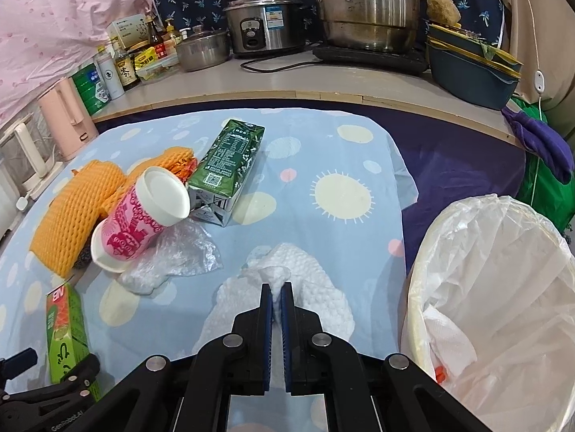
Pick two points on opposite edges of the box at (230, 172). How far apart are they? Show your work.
True size ≈ 4.6 cm
Endpoints: (201, 160), (246, 180)
Size in pixels = √((246 − 201)² + (180 − 160)²) = 49 px
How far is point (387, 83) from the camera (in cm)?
39.1
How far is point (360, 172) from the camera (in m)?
0.269
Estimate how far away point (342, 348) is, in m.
0.073
